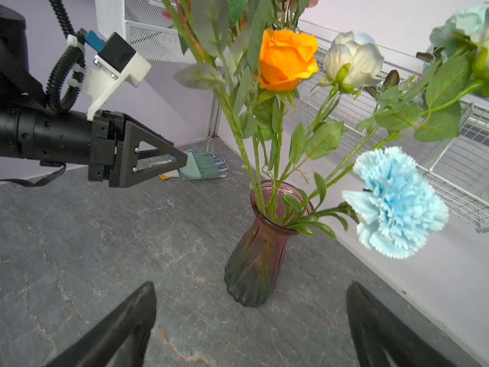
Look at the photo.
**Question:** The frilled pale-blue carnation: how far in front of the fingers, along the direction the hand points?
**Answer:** 57 mm

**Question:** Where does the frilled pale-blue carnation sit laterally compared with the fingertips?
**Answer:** 100 mm to the right

